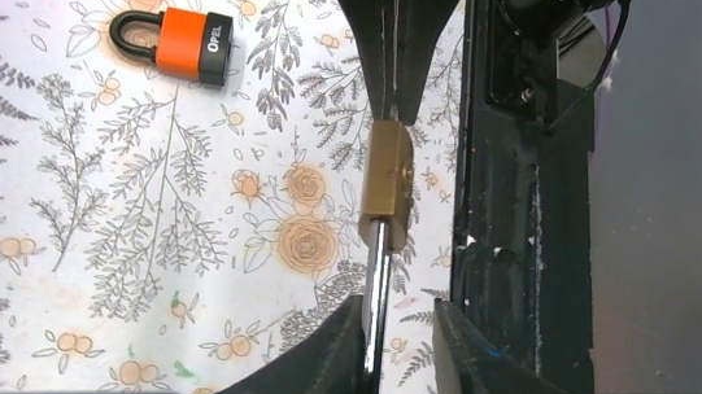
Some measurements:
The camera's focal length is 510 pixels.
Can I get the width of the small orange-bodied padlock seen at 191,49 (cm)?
4.2 cm
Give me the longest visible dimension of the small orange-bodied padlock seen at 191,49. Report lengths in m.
0.074 m
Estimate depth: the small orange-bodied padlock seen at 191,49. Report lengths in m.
0.320 m
